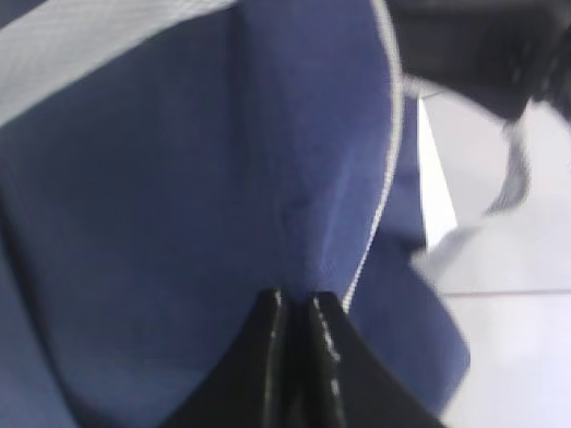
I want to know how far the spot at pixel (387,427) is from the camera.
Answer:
Roughly 7.0 centimetres from the viewpoint.
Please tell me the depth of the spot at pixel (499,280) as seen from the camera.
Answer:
Close to 80.9 centimetres.
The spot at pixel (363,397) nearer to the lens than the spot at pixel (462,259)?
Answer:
yes
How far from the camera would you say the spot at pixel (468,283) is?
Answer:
Estimated at 83.5 centimetres.
